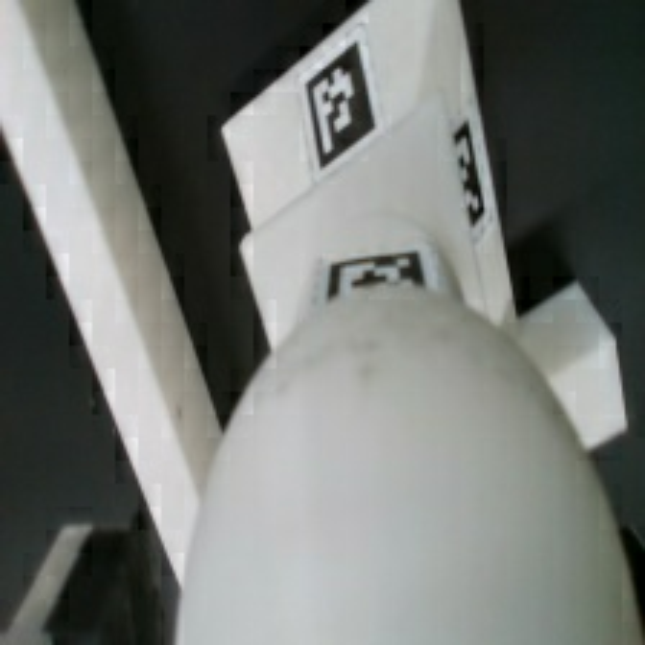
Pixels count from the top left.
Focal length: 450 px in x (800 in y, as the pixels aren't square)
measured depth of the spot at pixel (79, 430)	21.1 centimeters
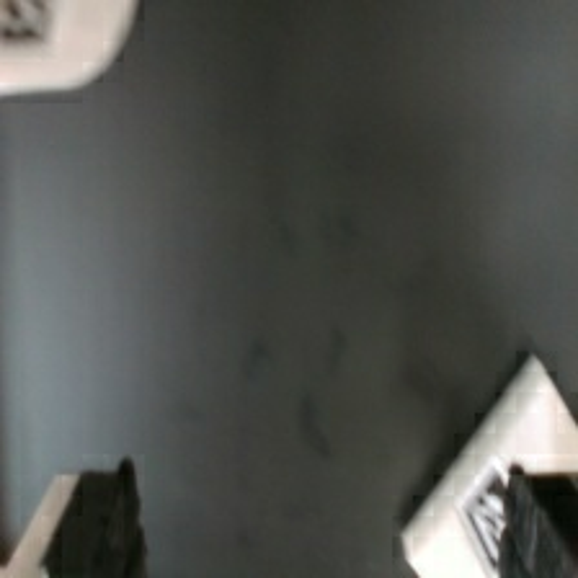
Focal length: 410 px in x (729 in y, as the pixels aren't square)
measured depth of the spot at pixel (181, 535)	22.8 centimeters
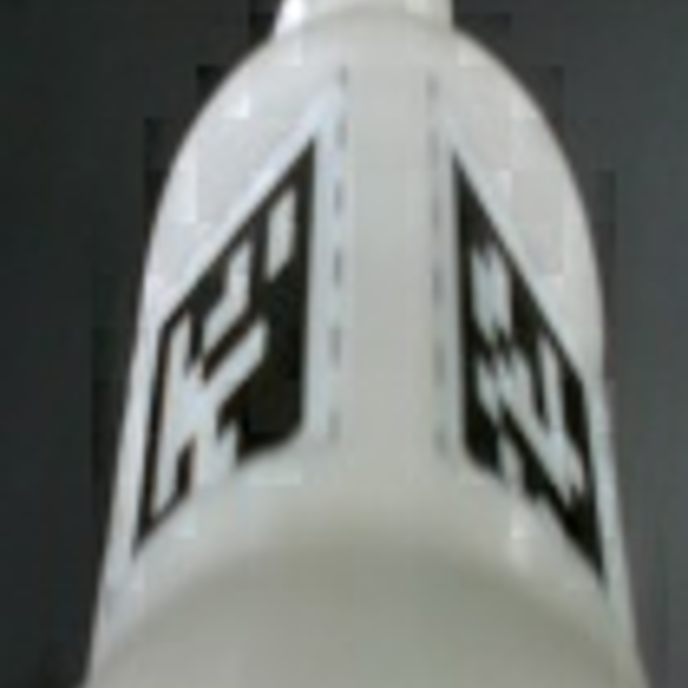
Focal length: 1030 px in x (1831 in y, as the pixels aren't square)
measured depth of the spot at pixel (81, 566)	19.9 centimeters
